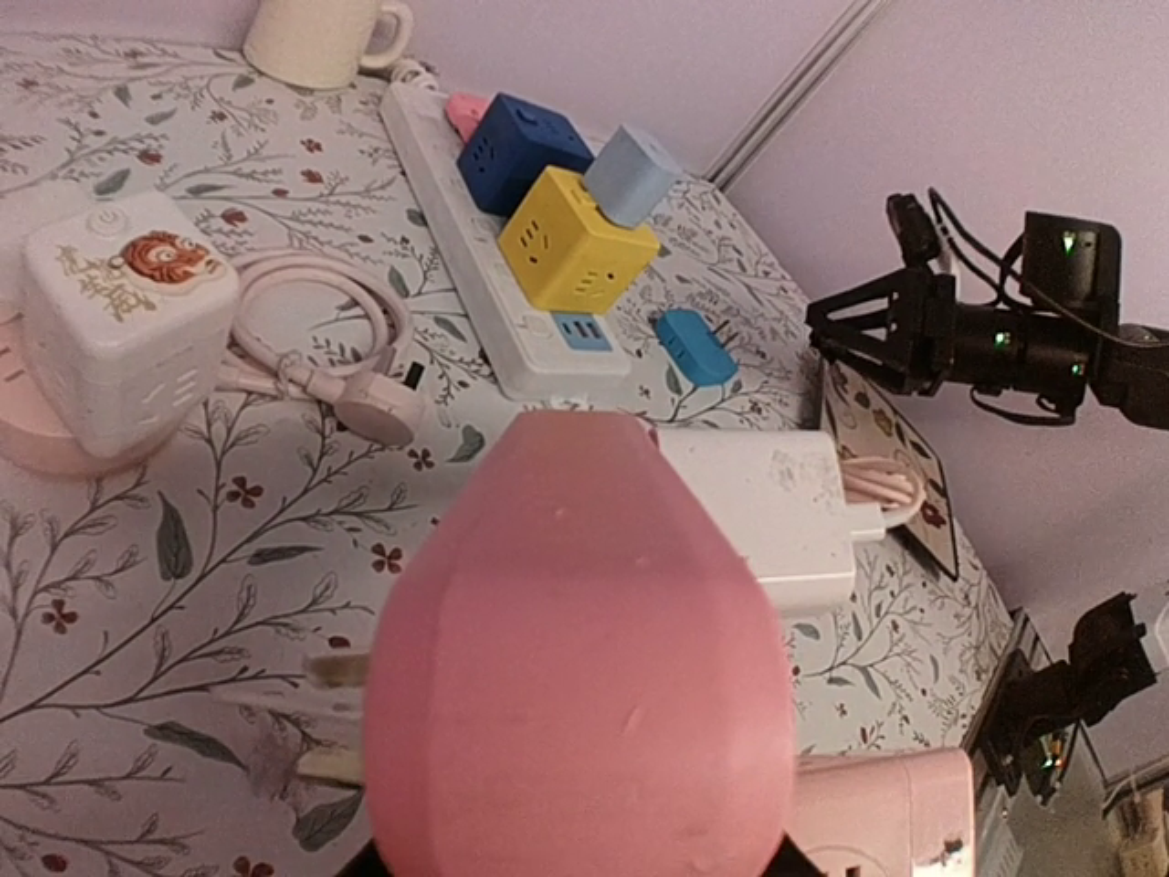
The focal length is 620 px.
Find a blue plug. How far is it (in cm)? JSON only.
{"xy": [684, 333], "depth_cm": 45.5}
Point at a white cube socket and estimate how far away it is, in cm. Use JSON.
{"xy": [634, 172], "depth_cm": 30.1}
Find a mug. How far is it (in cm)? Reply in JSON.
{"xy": [311, 44], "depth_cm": 37.6}
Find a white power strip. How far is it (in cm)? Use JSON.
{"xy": [545, 355], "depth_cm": 32.0}
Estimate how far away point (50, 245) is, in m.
0.126
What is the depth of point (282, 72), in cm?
38.6
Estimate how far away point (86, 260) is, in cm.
13.2
